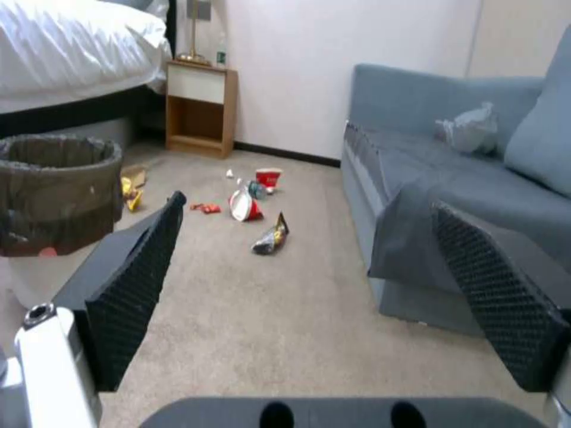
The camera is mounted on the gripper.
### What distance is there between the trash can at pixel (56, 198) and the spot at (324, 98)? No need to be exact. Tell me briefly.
About 1.7 meters apart.

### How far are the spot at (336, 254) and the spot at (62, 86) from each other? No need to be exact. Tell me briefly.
That's roughly 1.1 meters.

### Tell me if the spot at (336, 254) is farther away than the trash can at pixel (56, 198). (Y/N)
Y

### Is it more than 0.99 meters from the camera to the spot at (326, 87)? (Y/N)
Y

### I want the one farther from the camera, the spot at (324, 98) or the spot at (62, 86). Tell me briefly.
It's the spot at (324, 98).

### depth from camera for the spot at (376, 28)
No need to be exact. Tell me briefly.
1.9 meters from the camera.

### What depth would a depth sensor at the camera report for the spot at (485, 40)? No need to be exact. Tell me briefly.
Maybe 1.8 meters.

